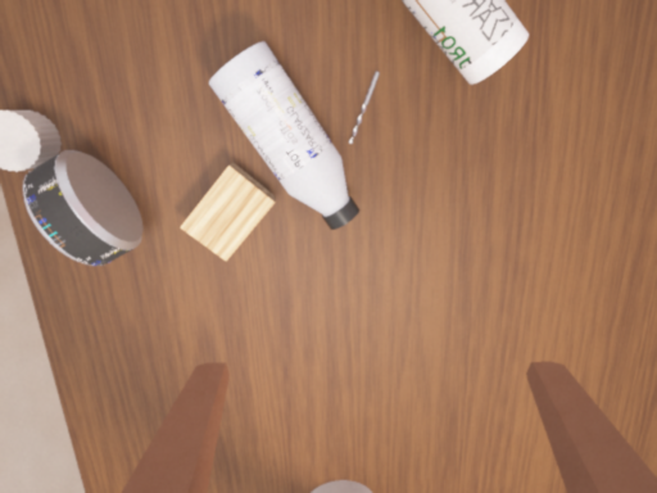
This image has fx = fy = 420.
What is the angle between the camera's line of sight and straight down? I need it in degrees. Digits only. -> 18
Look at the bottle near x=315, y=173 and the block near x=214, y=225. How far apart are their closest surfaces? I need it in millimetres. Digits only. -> 14
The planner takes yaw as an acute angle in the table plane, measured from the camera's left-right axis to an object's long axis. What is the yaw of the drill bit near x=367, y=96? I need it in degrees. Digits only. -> 69
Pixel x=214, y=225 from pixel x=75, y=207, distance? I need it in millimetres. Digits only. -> 103
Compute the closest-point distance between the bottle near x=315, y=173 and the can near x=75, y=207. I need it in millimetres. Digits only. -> 109
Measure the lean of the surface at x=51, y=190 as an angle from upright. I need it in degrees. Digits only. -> 62
